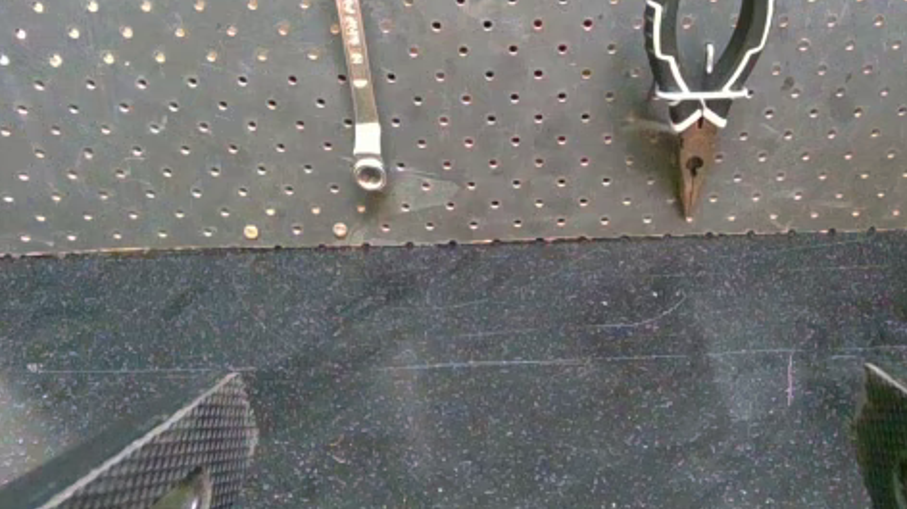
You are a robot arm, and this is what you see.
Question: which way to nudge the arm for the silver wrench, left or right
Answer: Left

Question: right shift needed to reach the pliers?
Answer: Yes

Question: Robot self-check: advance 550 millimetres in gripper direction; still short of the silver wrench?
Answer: No

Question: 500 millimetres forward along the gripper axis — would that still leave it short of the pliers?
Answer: No

